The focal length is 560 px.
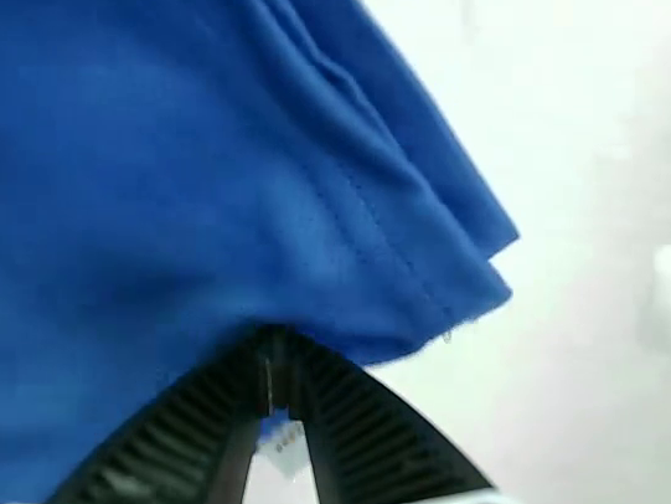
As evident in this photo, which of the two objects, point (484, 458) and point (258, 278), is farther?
point (484, 458)

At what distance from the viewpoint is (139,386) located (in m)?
0.135

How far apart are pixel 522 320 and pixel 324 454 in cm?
7.9

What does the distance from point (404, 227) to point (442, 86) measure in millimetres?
30

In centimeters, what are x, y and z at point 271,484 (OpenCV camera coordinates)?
(-2.0, 7.3, 17.4)

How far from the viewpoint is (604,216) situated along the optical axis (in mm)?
134

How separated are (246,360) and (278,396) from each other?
10mm

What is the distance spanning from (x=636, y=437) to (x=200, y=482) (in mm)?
143

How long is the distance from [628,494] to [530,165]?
0.404 ft

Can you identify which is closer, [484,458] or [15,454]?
[15,454]

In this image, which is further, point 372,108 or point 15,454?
point 15,454

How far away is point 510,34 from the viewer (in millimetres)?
113

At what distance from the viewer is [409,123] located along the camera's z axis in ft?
0.369

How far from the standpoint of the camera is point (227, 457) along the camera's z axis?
9.0 cm

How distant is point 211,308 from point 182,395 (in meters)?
0.029

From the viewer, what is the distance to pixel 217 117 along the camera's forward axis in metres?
0.112

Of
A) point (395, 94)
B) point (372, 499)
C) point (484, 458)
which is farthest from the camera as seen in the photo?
point (484, 458)

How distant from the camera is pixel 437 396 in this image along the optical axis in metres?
0.160

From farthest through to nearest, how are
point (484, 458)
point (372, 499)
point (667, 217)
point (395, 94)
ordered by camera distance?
point (484, 458)
point (667, 217)
point (395, 94)
point (372, 499)

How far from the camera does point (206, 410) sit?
9.8 cm

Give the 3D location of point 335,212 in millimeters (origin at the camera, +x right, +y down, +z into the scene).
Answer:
(0, -8, 119)

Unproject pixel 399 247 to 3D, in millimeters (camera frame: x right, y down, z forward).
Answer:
(14, -1, 121)

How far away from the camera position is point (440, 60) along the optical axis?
0.115 metres
